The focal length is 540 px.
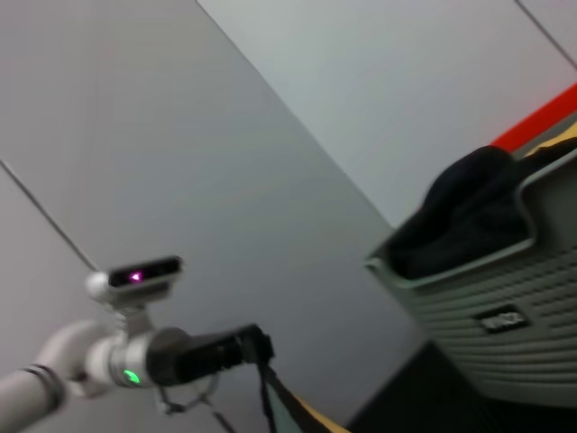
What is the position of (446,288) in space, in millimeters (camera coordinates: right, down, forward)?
(130, 60, 467)

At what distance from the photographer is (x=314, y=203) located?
883 mm

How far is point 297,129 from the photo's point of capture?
909 millimetres

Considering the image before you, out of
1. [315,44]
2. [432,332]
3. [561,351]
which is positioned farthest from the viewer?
[315,44]

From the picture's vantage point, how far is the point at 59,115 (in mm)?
809

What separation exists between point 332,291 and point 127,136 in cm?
39.3

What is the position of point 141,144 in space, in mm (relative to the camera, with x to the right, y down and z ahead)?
(-231, -111, 831)

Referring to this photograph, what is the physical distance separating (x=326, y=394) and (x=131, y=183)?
426 mm

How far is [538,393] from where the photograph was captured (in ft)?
1.501

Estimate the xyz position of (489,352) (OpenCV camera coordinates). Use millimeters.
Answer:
(169, 117, 479)

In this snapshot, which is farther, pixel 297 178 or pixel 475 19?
pixel 297 178

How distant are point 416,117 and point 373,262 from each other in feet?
0.944

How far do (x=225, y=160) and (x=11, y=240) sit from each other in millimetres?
322

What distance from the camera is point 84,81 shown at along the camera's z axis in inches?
32.76

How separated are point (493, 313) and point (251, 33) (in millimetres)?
618

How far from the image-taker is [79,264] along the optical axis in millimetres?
764

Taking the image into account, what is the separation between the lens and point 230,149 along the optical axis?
2.849 ft

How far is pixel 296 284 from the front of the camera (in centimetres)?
84.1

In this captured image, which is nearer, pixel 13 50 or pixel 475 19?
pixel 475 19

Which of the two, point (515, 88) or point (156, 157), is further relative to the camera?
point (156, 157)

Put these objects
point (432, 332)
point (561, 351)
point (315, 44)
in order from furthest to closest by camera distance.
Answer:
point (315, 44), point (432, 332), point (561, 351)

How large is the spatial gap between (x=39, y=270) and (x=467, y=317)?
22.34 inches

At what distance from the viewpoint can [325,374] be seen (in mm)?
818
